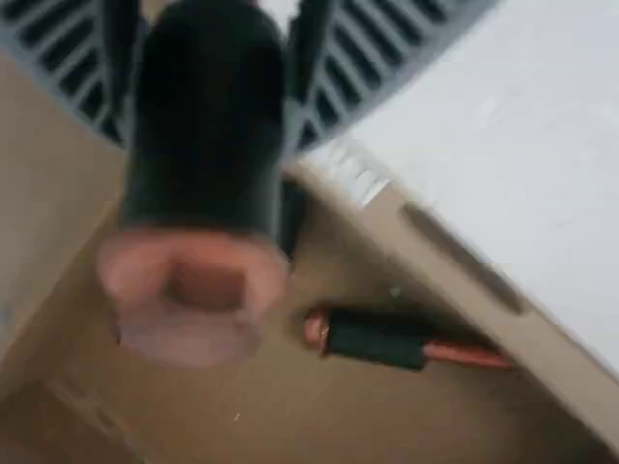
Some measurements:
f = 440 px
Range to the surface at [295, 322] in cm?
approximately 26.7 cm

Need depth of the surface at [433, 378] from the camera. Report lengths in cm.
approximately 27.3 cm

